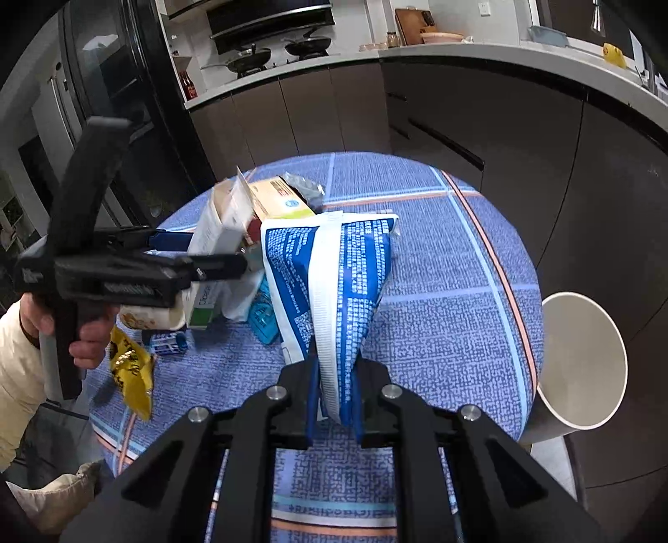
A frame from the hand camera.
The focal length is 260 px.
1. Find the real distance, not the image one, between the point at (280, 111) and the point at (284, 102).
The point at (280, 111) and the point at (284, 102) sit about 6.4 centimetres from each other.
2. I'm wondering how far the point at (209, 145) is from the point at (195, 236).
The point at (209, 145) lies at a distance from the point at (195, 236) of about 165.2 centimetres.
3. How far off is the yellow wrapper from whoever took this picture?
The distance between the lens and the yellow wrapper is 16.0 centimetres.
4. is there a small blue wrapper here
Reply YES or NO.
YES
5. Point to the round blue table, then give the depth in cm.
(439, 318), 18.6 centimetres
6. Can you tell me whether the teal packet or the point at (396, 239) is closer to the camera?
The nearer to the camera, of the teal packet and the point at (396, 239), is the teal packet.
